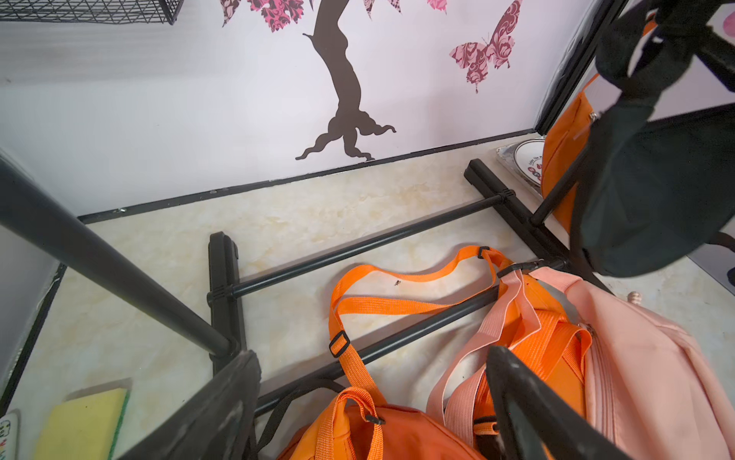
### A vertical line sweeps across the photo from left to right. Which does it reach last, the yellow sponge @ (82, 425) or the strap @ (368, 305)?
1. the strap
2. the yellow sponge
1

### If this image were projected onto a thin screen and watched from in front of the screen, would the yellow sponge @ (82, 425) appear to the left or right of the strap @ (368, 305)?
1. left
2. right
1

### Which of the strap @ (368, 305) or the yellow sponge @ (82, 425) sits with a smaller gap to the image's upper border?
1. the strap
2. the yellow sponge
1

